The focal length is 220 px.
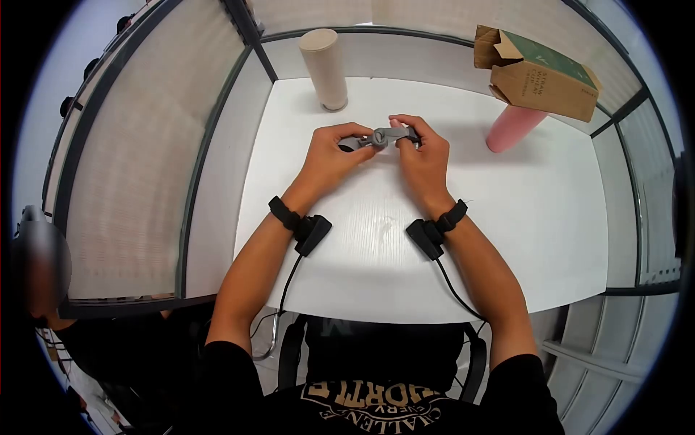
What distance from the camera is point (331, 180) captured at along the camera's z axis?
32.5cm

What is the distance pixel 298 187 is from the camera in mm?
326

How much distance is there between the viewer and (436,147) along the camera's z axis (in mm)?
290

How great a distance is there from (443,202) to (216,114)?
1.230 ft

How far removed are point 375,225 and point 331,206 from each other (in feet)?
0.27

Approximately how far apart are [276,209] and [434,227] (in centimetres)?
24.0

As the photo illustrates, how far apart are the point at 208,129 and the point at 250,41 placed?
21.1 centimetres

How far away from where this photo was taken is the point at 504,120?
288mm

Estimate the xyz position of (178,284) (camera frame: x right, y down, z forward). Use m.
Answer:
(-0.242, 0.106, 0.226)

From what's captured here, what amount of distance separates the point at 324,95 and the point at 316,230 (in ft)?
0.77

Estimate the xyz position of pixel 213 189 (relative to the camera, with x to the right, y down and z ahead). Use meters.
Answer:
(-0.266, -0.036, 0.367)

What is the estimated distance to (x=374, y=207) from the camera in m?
0.37

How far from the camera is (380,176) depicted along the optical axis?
38.9 centimetres

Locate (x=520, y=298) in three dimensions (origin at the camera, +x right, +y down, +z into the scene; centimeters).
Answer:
(26.8, 14.4, 25.8)

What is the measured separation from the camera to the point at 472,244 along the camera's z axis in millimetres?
288

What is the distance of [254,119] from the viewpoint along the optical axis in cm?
42.1

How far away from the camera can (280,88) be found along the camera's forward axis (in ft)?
1.41
